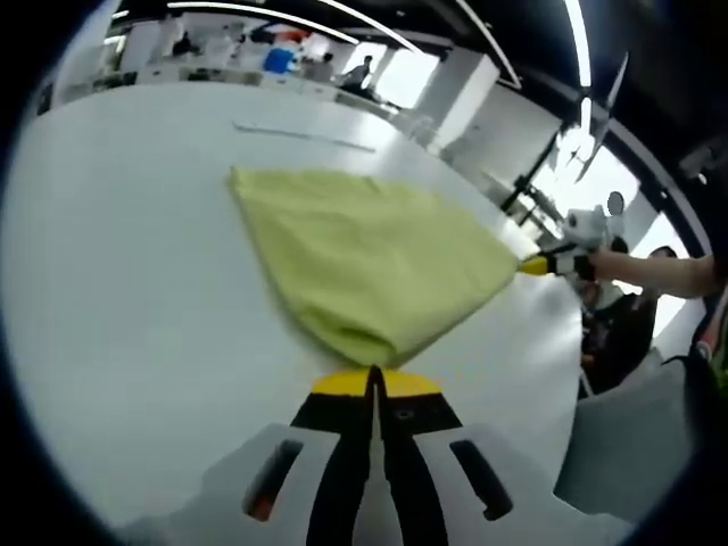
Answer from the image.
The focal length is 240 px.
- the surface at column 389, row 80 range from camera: 426 cm
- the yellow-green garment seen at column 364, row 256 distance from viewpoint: 19 cm
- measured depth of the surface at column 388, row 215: 26 cm
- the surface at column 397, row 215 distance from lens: 27 cm
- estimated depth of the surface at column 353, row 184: 28 cm
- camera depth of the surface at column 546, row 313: 31 cm
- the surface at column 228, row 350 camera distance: 10 cm
